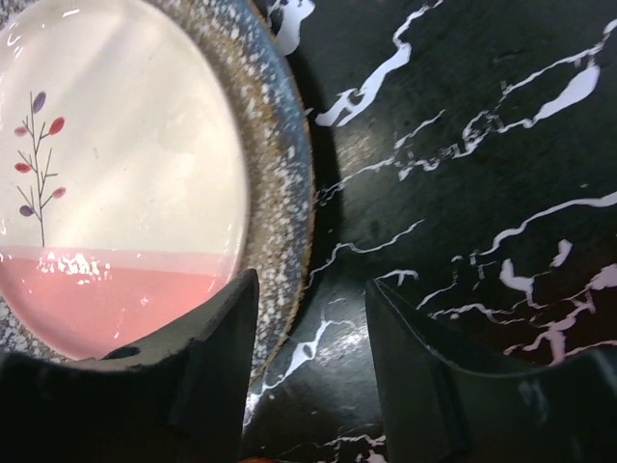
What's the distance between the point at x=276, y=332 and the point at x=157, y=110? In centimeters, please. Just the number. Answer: 13.4
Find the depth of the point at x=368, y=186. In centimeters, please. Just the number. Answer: 17.9
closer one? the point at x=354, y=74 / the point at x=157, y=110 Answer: point at x=354, y=74
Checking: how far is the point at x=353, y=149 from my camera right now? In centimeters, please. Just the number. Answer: 18.0
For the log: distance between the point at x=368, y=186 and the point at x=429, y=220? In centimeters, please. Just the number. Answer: 3.2
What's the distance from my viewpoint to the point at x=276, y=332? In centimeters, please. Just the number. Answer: 18.7
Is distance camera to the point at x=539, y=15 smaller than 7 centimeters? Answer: Nope.
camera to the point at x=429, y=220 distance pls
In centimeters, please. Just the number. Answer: 17.2
